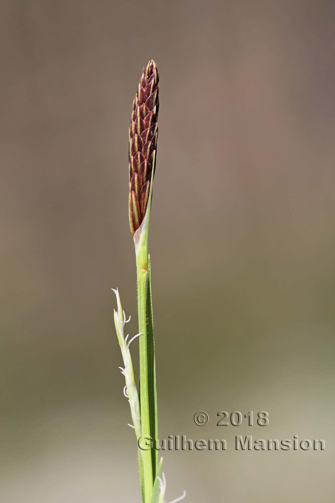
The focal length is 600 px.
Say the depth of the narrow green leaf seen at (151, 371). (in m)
It's about 0.069m away.

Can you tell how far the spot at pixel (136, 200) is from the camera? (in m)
0.069m, roughly.

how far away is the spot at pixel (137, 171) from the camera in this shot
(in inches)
Roughly 2.6in from the viewpoint.

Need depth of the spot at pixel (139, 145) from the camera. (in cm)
Around 6.6cm.

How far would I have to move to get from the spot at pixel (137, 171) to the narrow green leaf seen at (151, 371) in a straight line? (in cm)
approx 2.3cm

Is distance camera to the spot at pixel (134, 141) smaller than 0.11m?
yep

